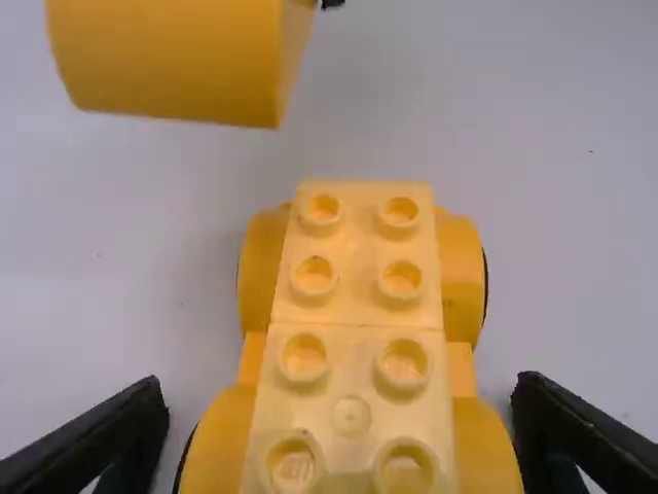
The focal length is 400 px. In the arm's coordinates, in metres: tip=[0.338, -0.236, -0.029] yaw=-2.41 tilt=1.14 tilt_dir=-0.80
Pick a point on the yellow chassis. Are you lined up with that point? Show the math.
Yellow chassis: at (355, 355)
Spot straight below the gripper: (339, 396)
Error right in the picture ~ 0.006 m
Error up in the picture ~ -0.004 m
Picture right, in the arm's axes = (cos(yaw), sin(yaw)) = (cos(-2.41), sin(-2.41)) = (-0.744, -0.668)
Picture up, in the arm's axes = (-sin(yaw), cos(yaw)) = (0.668, -0.744)
Move = error right * picture right + error up * picture up = 0.006 * (-0.744, -0.668) + (-0.004) * (0.668, -0.744) = (-0.007, -0.001) m
Goal = tip + move = (0.338, -0.236) + (-0.007, -0.001) = (0.331, -0.237) m
Distance to move = sqrt((-0.007)**2 + (-0.001)**2) = 0.007 m
Lined up (within 0.02 m)? 0.007 < 0.02, so yes
